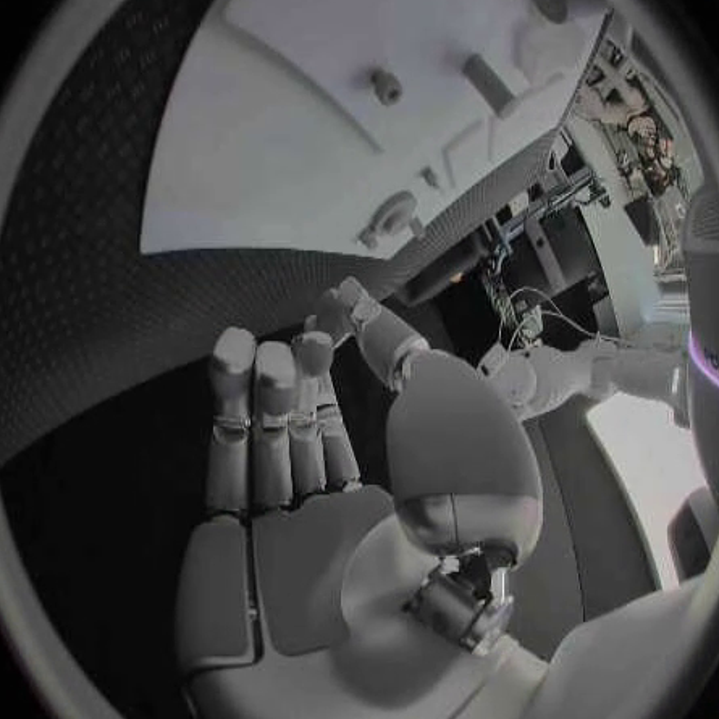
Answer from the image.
- I'd like the distance from the camera to pixel (407, 146).
[1] 8.6 centimetres
[2] 26.8 centimetres
[3] 15.1 centimetres
- [3]
- Can you tell how far pixel (432, 173) is from the camera?
[1] 11.6 centimetres
[2] 19.4 centimetres
- [2]
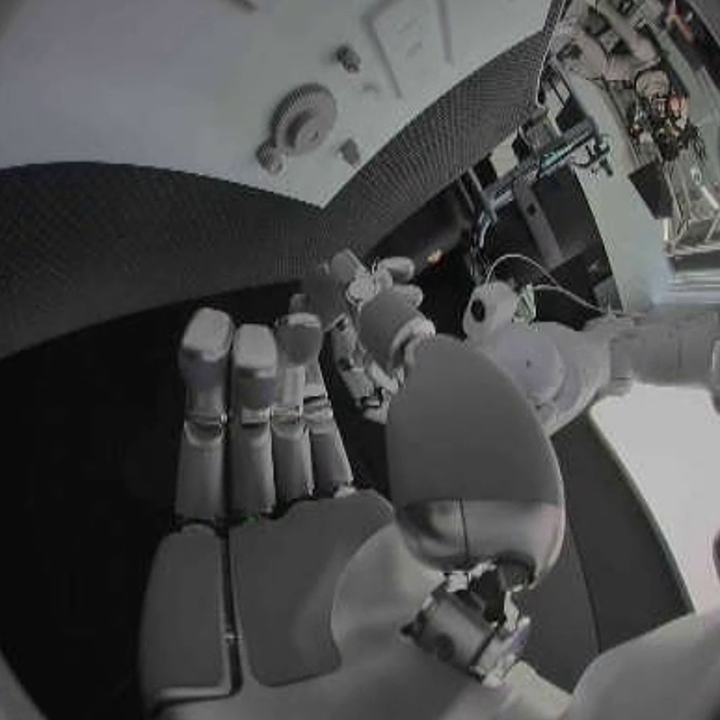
- I'd like the distance from the camera to pixel (436, 159).
[1] 41.0 centimetres
[2] 8.6 centimetres
[3] 3.9 centimetres
[4] 18.7 centimetres
- [1]
- Can you tell how far pixel (322, 213) is from the camera?
[1] 17.6 centimetres
[2] 74.9 centimetres
[3] 36.3 centimetres
- [3]
